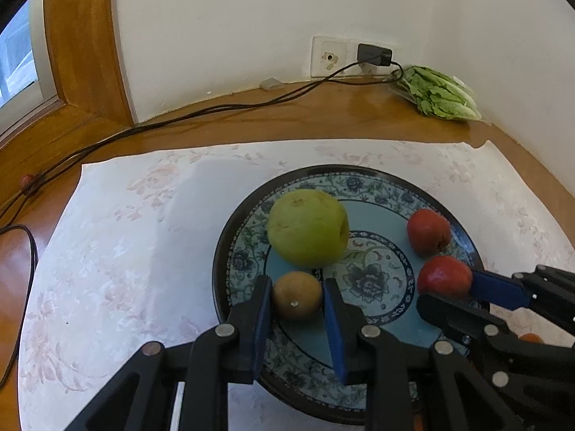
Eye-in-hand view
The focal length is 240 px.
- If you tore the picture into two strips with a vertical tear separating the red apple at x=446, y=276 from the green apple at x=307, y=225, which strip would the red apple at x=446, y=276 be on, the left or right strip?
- right
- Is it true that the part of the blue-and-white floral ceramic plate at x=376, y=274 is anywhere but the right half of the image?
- no
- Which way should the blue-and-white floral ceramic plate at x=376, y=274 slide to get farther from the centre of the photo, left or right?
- right
